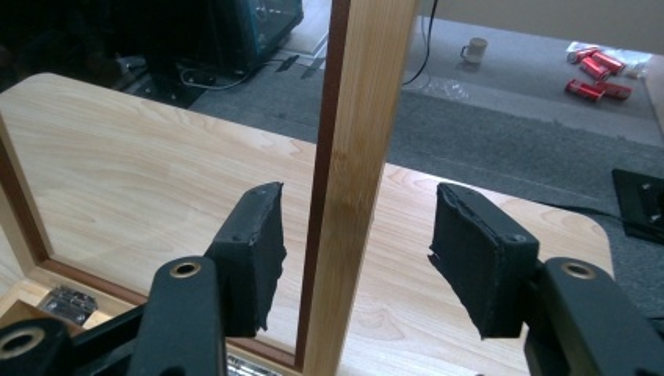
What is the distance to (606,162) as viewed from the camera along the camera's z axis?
130.8cm

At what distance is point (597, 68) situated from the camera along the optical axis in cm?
166.6

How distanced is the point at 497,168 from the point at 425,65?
71.0 centimetres

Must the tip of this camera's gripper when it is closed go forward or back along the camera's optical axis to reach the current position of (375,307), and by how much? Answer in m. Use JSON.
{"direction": "forward", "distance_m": 0.183}

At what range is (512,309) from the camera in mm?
72

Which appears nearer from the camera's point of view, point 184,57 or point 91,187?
point 91,187

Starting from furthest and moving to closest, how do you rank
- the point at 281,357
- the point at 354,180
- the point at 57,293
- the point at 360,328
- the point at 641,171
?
1. the point at 641,171
2. the point at 360,328
3. the point at 57,293
4. the point at 281,357
5. the point at 354,180

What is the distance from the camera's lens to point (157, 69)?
140.9cm

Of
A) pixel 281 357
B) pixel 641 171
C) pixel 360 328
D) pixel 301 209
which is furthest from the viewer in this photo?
pixel 641 171

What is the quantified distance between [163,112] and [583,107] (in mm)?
1747

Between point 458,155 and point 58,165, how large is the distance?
123.9 cm

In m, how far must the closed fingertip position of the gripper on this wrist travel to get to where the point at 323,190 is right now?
0.02

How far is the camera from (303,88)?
1595 millimetres

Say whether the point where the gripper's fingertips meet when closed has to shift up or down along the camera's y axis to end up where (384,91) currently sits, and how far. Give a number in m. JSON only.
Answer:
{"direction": "up", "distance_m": 0.036}

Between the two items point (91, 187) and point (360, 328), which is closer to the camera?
point (360, 328)

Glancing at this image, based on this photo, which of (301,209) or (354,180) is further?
(301,209)

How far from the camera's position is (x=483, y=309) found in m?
0.07

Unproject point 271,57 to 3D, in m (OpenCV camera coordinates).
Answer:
(-0.307, -0.676, 1.760)

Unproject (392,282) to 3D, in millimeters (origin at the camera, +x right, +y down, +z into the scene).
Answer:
(56, 87, 310)

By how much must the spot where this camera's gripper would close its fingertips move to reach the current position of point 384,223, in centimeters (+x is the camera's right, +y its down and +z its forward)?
(4.6, 3.0, 23.9)

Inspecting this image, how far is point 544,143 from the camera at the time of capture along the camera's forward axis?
1373mm

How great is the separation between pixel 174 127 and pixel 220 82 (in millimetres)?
1240

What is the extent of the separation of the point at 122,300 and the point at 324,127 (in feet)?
0.60

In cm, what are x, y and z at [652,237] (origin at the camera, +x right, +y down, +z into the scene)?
(103.7, 16.0, 109.3)

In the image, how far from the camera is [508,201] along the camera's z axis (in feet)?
1.20

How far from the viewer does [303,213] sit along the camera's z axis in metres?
0.36
